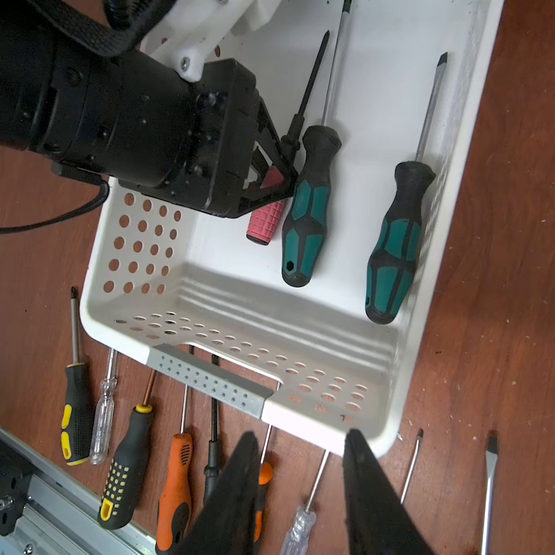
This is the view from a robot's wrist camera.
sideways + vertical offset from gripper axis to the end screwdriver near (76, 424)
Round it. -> Left: 0.21 m, down: 0.16 m
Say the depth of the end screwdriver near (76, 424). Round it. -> Approximately 0.29 m
